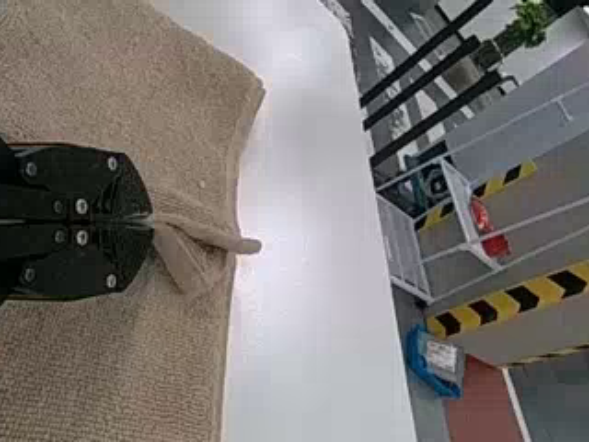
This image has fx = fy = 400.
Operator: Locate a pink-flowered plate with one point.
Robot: Can't see any pink-flowered plate
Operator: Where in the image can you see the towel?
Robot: [102, 367]
